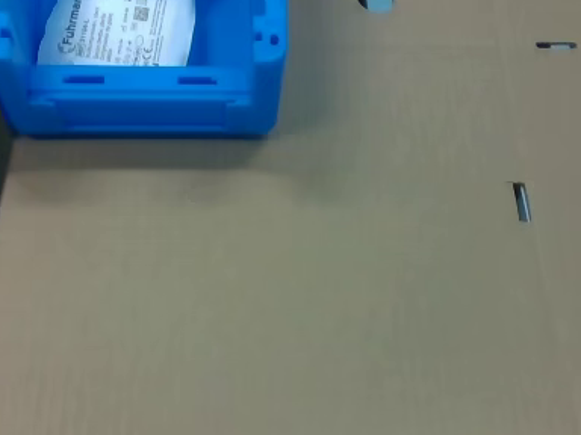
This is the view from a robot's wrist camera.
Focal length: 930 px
Question: What's the camera's distance to the spot at (x=441, y=142)?
Answer: 0.57 m

Question: What's the depth of the spot at (x=96, y=351) in this frame?
Answer: 0.48 m

Question: Say the depth of the spot at (x=472, y=296).
Answer: 0.52 m

Question: What depth does the camera see the spot at (x=201, y=18) at?
Answer: 0.58 m

Question: What is the distance between the camera and the spot at (x=62, y=228)?
Answer: 0.52 m

Question: What is the true 3D distance from the spot at (x=540, y=265) to the spot at (x=201, y=18)?
Answer: 0.25 m

Question: Could you estimate how far the spot at (x=540, y=265) is from the camera?
Answer: 0.53 m

